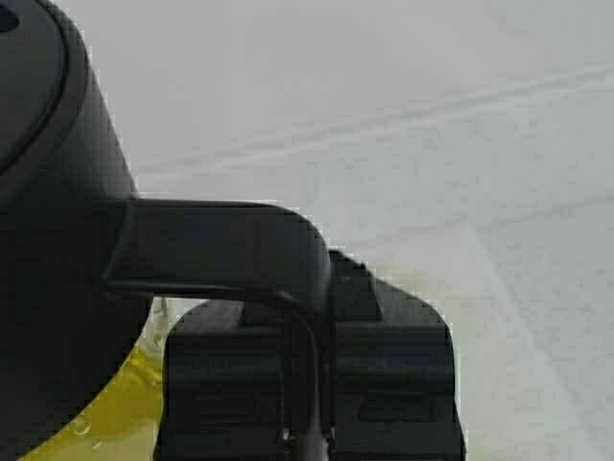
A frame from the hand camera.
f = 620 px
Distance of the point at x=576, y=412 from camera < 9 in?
no
